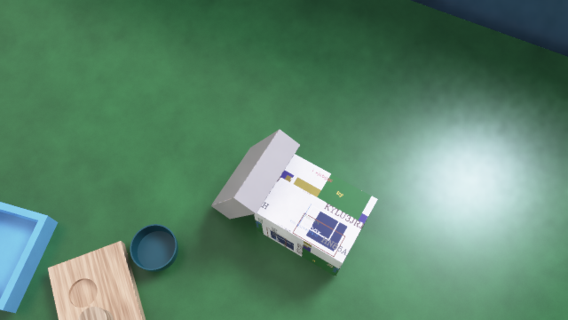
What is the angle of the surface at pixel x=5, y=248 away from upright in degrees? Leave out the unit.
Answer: 90
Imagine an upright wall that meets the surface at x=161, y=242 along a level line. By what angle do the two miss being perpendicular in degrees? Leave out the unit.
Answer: 0
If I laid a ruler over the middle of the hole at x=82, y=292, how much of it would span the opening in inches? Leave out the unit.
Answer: 1.1
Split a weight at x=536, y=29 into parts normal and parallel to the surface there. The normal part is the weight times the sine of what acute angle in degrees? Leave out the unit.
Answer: 0
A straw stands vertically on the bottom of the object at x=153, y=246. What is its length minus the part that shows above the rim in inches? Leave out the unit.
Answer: 0.6
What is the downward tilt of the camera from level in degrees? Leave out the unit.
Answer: 67
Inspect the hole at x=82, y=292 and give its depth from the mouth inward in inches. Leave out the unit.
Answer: 0.2
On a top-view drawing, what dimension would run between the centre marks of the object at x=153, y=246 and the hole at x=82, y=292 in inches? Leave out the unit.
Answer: 3.1
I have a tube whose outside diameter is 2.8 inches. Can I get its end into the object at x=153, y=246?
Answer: no
